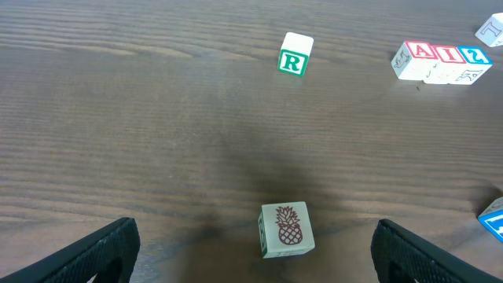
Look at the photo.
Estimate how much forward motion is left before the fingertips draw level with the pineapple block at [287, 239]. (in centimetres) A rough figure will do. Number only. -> 4
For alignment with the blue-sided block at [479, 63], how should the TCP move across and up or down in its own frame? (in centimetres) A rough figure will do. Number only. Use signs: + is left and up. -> [-24, 3]
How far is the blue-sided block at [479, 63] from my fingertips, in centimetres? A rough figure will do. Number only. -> 32
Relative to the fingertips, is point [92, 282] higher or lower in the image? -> lower
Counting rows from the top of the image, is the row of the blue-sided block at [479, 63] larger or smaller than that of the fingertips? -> smaller
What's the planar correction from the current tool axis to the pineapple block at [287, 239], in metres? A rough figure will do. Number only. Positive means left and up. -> [-0.02, -0.05]
